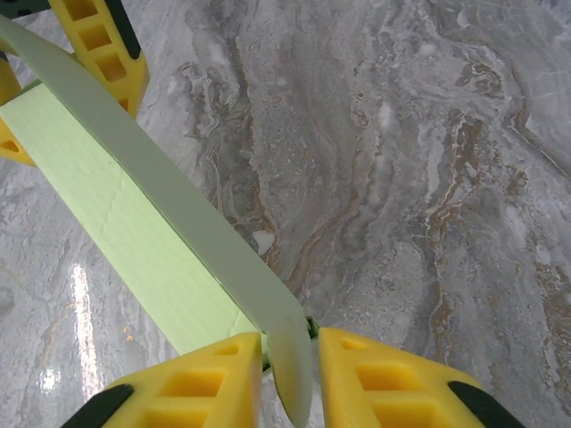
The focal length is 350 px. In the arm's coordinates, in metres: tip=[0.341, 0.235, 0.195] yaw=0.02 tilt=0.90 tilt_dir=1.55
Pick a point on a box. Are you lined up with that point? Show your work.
Box: pixel (117, 232)
Spot straight below the gripper: (281, 370)
Error right in the picture ≈ -0.057 m
Error up in the picture ≈ 0.038 m
Picture right, in the arm's axes = (cos(yaw), sin(yaw)) = (cos(0.02), sin(0.02)) = (1.000, 0.020)
Picture up, in the arm's axes = (-sin(yaw), cos(yaw)) = (-0.020, 1.000)
Move = error right × picture right + error up × picture up = -0.057 × (1.000, 0.020) + 0.038 × (-0.020, 1.000) = (-0.058, 0.037) m
New position = tip + move = (0.341, 0.235) + (-0.058, 0.037) = (0.283, 0.272) m
Length of the move = √((-0.058)² + 0.037²) = 0.069 m
Lined up (within 0.02 m)? 0.069 ≥ 0.02, so no
